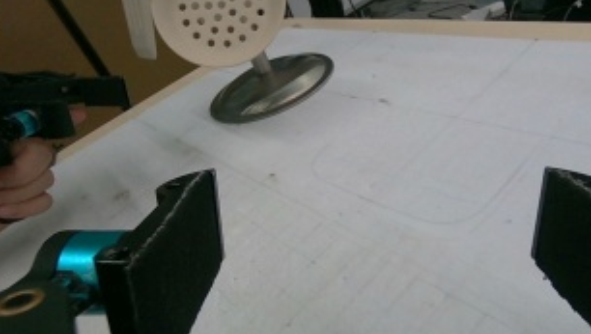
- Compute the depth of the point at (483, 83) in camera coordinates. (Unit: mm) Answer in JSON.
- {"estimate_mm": 325}
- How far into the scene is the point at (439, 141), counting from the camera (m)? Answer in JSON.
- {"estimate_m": 0.289}
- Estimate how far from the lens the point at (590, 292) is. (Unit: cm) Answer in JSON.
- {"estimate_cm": 7.5}
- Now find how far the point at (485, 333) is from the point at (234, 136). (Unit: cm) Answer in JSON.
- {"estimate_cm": 29.8}
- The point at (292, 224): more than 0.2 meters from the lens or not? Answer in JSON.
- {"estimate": true}
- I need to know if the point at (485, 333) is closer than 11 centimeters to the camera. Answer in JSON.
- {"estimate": false}
